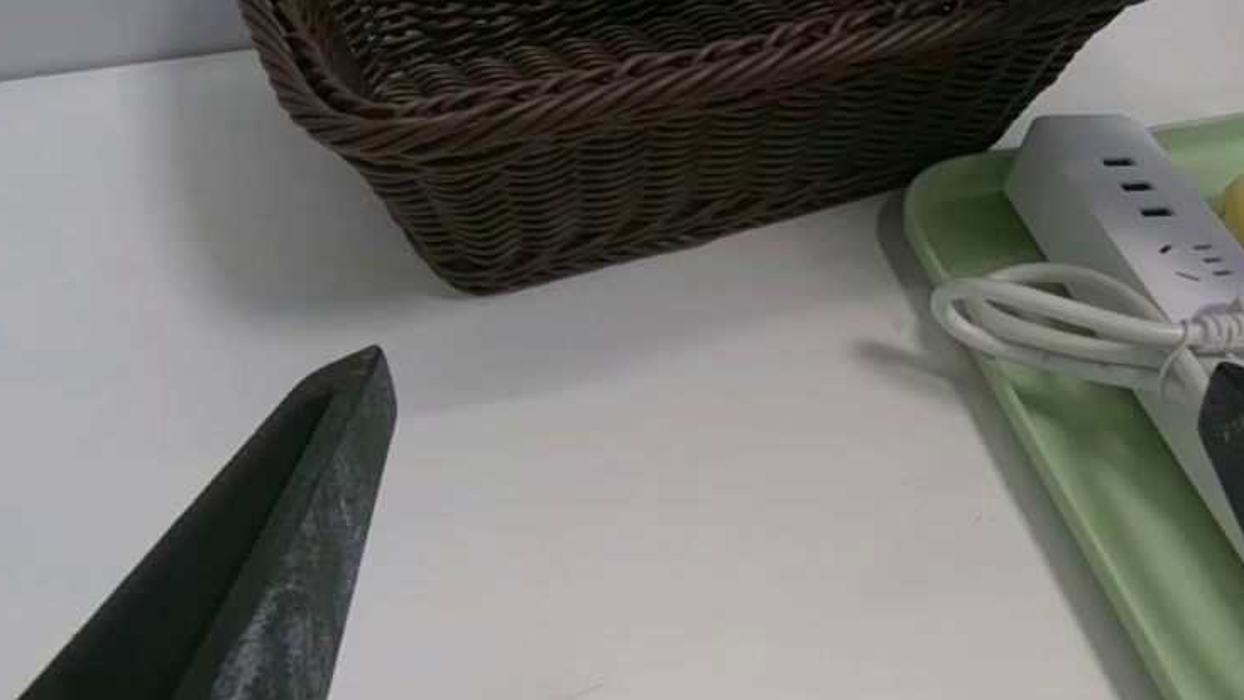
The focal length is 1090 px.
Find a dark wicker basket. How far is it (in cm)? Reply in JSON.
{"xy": [639, 26], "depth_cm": 47.8}
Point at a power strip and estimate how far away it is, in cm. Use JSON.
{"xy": [1121, 220], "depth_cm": 36.3}
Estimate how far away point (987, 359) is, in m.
0.355
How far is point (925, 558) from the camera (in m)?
0.320
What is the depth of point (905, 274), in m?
0.397
